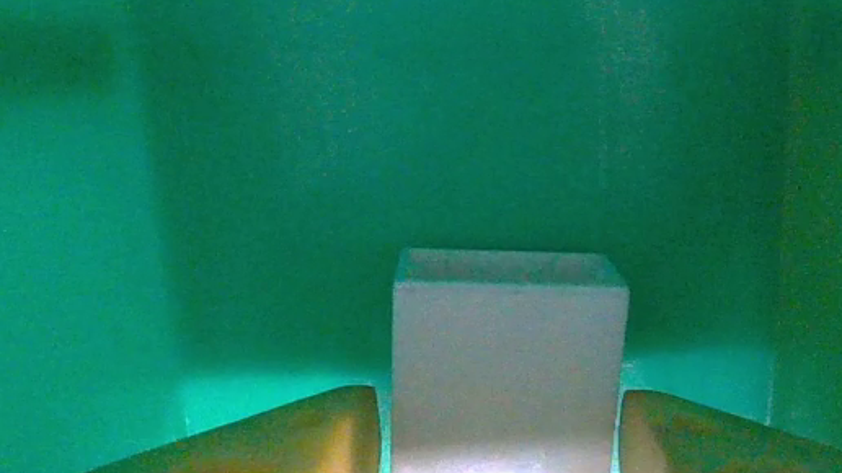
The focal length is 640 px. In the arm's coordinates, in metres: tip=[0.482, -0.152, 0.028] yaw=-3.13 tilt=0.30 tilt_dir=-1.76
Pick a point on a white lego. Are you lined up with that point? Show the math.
White lego: pixel (511, 372)
Going straight down, the gripper lands at: (498, 423)
Gap right in the picture: about 0.001 m
Gap up in the picture: about 0.012 m
Picture right, in the arm's axes = (cos(yaw), sin(yaw)) = (cos(-3.13), sin(-3.13)) = (-1.000, -0.012)
Picture up, in the arm's axes = (-sin(yaw), cos(yaw)) = (0.012, -1.000)
Move = gap right * picture right + gap up * picture up = 0.001 * (-1.000, -0.012) + 0.012 * (0.012, -1.000) = (-0.001, -0.012) m
Target = tip + move = (0.482, -0.152) + (-0.001, -0.012) = (0.481, -0.164) m
Length of the move = sqrt((-0.001)^2 + (-0.012)^2) = 0.012 m
Lined up (within 0.02 m)? 0.012 < 0.02, so yes
